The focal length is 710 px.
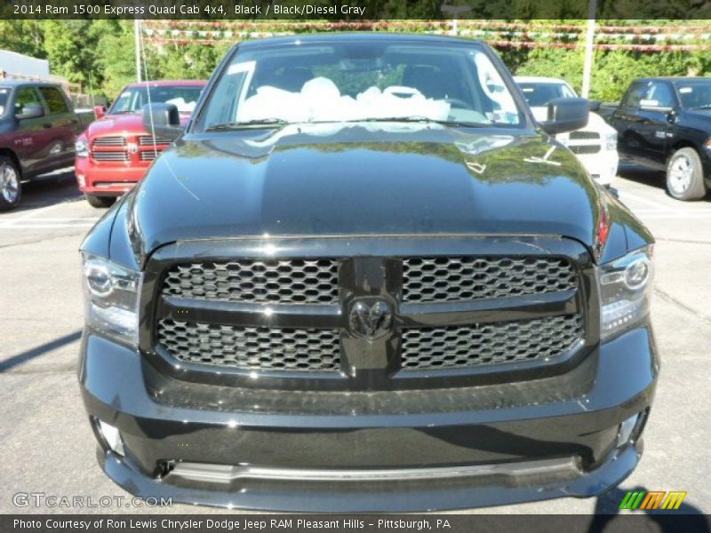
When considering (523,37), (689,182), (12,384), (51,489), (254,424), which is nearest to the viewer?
(254,424)

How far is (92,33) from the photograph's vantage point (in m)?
58.4

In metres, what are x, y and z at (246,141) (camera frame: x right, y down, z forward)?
(-0.46, -0.53, 2.99)

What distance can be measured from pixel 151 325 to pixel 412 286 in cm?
78

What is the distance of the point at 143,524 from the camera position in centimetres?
263

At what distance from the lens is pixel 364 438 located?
2.00 metres

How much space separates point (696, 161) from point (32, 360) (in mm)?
8916

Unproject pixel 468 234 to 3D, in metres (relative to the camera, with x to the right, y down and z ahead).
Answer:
(0.32, -0.09, 2.03)

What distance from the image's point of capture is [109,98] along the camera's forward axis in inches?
1909

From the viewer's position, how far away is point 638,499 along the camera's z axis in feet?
9.09

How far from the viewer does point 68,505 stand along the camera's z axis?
2.74 metres

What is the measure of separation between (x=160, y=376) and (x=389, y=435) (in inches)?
27.6

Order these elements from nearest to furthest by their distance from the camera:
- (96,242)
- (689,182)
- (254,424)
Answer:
(254,424), (96,242), (689,182)

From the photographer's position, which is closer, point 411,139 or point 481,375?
point 481,375

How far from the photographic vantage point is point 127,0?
4238 mm

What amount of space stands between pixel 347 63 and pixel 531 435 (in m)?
2.45

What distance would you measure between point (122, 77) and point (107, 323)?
151 ft

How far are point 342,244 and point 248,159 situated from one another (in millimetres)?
807

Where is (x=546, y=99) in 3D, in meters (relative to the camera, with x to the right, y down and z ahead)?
(3.02, -2.66, 11.21)

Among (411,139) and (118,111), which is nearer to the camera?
(411,139)

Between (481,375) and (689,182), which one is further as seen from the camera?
(689,182)

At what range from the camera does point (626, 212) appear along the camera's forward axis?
2590 millimetres

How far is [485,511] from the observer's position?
2.71 metres
